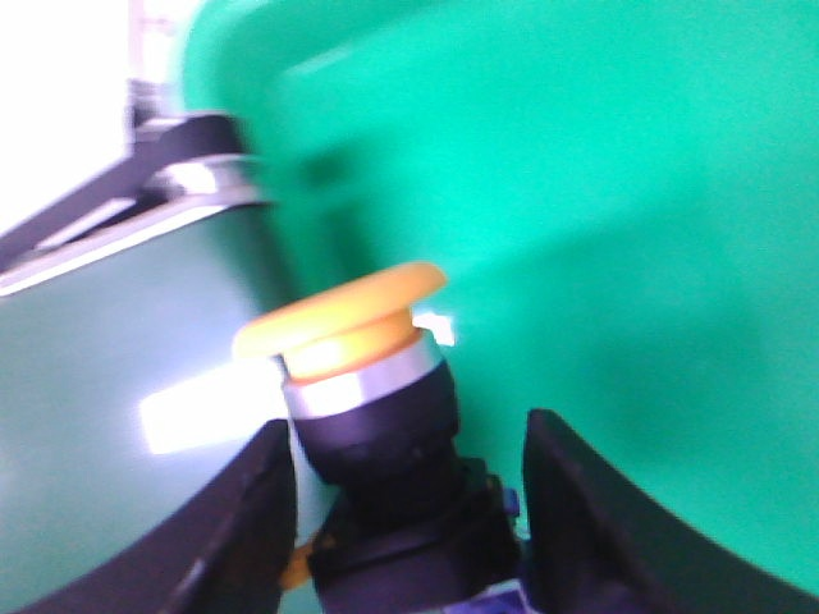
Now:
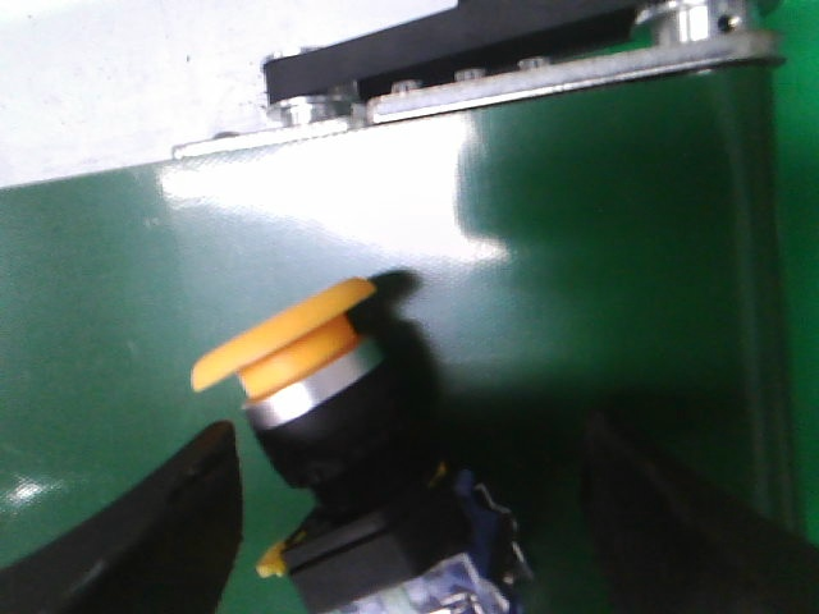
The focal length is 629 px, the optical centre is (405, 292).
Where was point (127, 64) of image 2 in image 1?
out of view
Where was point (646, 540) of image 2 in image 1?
on the gripper
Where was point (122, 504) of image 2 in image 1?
on the gripper
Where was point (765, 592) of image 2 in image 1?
on the gripper
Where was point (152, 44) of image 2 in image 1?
out of view
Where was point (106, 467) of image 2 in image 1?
out of view
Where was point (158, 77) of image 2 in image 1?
out of view
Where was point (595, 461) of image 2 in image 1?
on the gripper
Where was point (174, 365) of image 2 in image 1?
out of view
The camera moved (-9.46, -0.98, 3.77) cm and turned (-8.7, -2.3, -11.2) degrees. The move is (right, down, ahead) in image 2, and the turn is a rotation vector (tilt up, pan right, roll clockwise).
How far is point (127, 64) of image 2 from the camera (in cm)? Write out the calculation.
Same point in image 1: out of view, so can't triangulate
Estimated depth: about 22.9 cm
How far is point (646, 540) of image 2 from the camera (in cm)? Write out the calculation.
Same point in image 1: it moves with the camera, so can't triangulate
Estimated depth: about 9.1 cm
